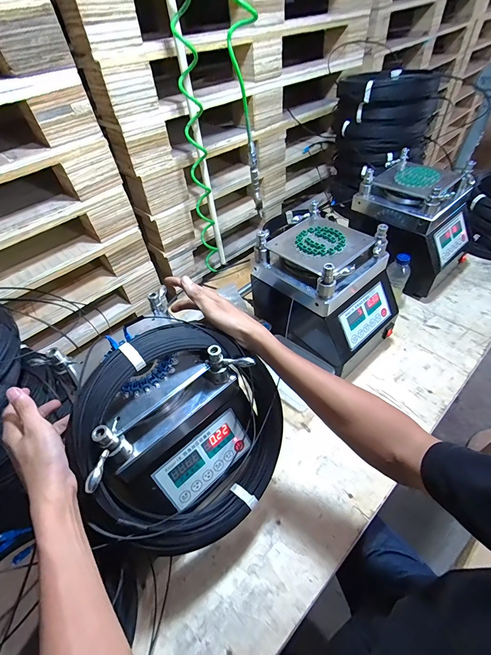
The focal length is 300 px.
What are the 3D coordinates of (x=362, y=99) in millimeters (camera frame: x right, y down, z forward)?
(357, -694, 920)

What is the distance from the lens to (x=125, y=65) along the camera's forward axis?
0.663 meters

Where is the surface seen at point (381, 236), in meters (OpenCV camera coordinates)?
(0.279, -0.187, 0.621)

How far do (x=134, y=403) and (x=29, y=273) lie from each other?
595mm

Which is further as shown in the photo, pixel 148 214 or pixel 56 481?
pixel 148 214

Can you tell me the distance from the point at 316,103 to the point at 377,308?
1.025m

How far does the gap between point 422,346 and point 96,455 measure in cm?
76.2

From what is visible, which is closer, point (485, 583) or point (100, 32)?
point (485, 583)

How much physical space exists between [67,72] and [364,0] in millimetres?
1020

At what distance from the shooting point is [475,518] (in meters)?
0.272

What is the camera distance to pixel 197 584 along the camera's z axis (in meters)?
0.491

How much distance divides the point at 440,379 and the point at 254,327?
1.750ft

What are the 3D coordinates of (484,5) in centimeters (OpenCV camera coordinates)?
(108.8, -146.6, 137.9)

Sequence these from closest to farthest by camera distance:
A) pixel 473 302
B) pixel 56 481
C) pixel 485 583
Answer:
pixel 485 583 → pixel 56 481 → pixel 473 302

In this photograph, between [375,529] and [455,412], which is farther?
[455,412]

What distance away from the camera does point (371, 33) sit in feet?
3.564

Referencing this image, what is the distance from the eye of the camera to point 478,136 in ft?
5.342

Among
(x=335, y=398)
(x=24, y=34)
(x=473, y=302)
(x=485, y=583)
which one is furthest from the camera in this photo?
(x=473, y=302)

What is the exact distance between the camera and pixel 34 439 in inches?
13.53

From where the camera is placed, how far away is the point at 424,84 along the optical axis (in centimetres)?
83.9

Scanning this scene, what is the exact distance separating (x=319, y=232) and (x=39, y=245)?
0.767m

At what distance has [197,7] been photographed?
1.032 m

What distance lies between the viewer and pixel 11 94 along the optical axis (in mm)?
585
